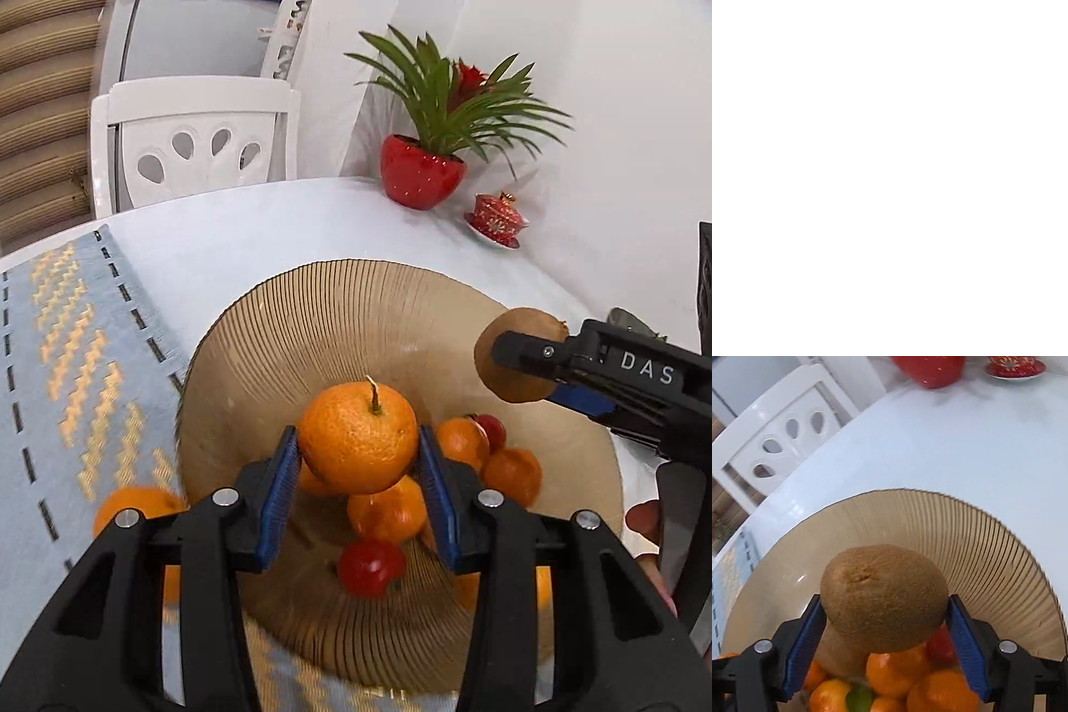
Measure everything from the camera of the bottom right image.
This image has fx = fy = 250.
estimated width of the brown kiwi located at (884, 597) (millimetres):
54
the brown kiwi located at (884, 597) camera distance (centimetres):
9
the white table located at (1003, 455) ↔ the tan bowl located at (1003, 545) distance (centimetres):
18
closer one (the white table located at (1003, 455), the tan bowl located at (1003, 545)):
tan bowl
